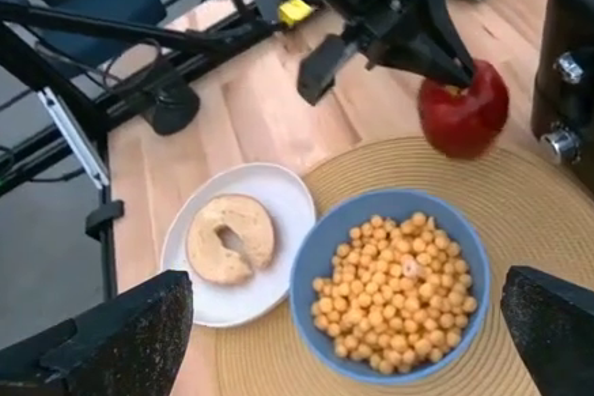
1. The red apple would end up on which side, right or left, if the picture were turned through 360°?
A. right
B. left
A
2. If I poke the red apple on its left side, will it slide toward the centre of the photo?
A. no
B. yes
A
